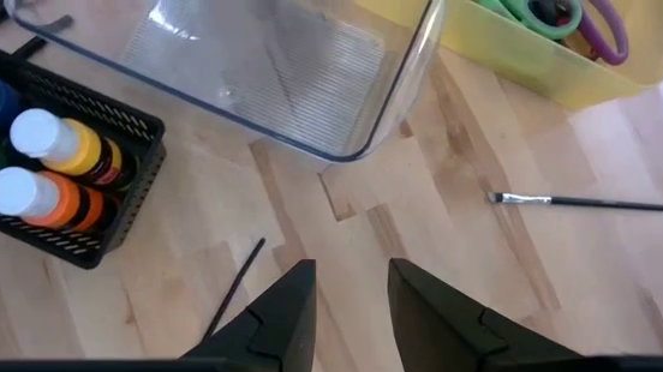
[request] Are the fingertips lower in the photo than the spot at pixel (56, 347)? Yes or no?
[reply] no
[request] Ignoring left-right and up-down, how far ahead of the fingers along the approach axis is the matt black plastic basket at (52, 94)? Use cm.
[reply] 20.5 cm
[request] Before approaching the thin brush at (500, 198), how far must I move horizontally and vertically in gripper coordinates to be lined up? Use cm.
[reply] right by 13.5 cm, then down by 4.6 cm
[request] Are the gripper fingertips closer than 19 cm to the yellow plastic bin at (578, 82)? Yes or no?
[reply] no
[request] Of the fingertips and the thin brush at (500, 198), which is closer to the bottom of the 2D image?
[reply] the fingertips
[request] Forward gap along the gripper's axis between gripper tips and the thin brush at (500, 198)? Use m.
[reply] 0.213 m
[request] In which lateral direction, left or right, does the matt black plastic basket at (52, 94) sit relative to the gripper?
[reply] left
